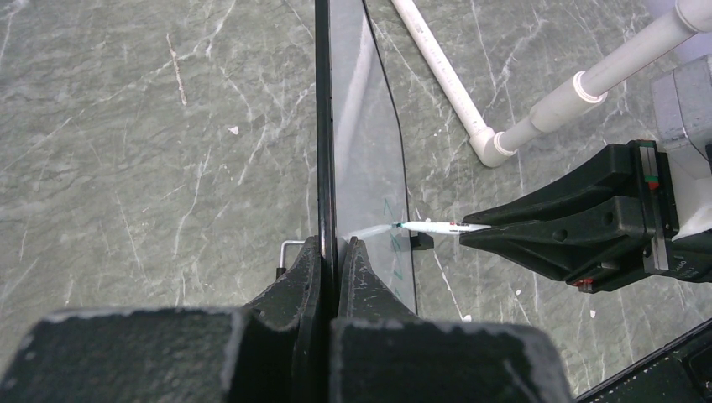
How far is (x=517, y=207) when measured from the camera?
0.26 meters

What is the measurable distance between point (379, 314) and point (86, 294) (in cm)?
39.3

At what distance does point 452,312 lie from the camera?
1.382 feet

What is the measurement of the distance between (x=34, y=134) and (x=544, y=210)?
1.646 feet

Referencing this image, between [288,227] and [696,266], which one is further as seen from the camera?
[288,227]

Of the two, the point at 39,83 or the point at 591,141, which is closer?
the point at 39,83

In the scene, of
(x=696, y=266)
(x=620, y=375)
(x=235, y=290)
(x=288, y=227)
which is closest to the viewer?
(x=696, y=266)

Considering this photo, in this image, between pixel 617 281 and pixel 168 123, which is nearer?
pixel 617 281

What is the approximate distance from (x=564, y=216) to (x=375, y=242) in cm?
14.1

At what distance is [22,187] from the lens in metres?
0.37

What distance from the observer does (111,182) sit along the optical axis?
1.271ft

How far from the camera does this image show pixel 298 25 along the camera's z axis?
498mm

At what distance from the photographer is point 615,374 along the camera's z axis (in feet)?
1.44

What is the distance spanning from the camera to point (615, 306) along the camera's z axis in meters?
0.47

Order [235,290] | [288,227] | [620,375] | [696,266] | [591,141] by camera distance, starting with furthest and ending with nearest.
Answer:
[591,141] > [620,375] > [288,227] > [235,290] > [696,266]

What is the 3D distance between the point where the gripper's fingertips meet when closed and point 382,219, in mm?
81

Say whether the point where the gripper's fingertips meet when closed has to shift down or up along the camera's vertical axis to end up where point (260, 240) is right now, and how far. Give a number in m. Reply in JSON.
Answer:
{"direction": "down", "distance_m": 0.023}

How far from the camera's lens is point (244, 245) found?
1.302ft

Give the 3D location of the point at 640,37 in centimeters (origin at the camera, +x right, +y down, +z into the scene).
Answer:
(21.8, -12.7, 27.4)

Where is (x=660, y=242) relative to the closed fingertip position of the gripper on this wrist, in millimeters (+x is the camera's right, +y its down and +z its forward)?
(166, 3, 39)

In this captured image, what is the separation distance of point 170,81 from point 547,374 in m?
0.50

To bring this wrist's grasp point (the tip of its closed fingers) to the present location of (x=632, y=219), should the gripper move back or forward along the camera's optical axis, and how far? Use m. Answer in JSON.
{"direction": "forward", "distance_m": 0.038}

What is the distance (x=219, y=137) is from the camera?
0.43 metres

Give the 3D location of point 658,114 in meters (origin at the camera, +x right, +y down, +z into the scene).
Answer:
(0.138, -0.041, 0.163)

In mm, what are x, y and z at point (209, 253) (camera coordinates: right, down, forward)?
(-156, 54, 387)

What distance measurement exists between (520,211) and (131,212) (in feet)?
1.24

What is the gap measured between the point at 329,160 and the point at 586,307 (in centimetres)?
47.2
